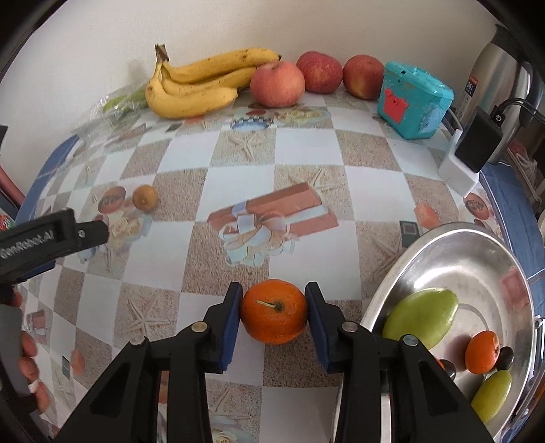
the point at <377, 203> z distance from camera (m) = 0.16
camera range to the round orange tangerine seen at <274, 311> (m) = 0.10
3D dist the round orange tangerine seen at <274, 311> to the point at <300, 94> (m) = 0.25
